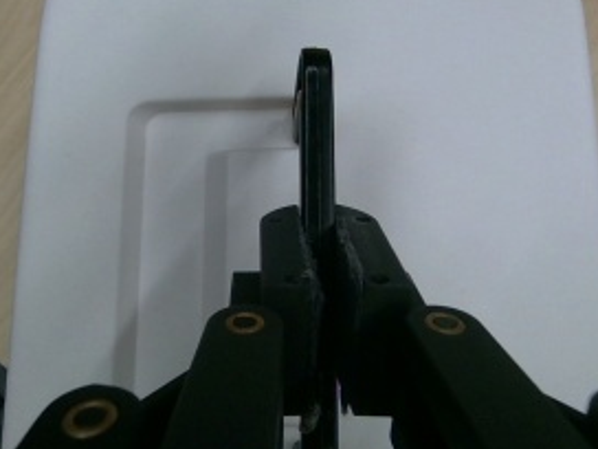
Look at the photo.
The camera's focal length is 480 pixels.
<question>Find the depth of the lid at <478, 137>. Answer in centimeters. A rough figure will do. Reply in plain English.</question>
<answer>13cm from the camera.</answer>
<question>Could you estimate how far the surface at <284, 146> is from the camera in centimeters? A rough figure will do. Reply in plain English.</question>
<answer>Close to 14cm.</answer>
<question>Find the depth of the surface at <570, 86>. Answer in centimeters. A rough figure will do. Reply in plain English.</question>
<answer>Around 13cm.</answer>
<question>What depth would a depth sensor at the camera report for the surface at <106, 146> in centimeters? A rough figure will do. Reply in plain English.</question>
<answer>It's 14cm away.</answer>
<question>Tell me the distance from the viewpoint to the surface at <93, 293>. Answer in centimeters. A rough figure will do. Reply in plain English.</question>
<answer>Around 12cm.</answer>
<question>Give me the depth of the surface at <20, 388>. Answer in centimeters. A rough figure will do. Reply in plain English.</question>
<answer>Close to 12cm.</answer>
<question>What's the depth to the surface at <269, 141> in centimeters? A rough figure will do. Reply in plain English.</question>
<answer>Maybe 14cm.</answer>
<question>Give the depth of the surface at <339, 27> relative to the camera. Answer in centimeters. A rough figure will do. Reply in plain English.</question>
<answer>Its depth is about 14cm.</answer>
